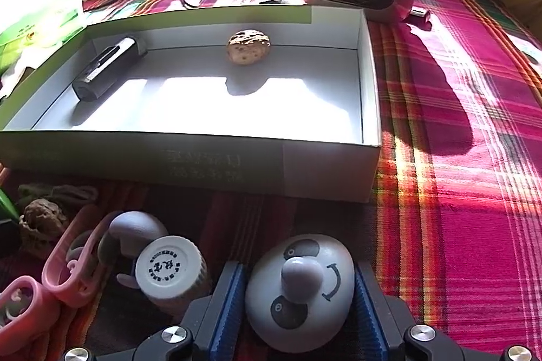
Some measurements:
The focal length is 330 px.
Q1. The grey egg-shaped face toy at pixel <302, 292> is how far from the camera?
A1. Approx. 10.0 centimeters.

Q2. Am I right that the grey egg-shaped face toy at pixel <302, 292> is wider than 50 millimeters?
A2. No.

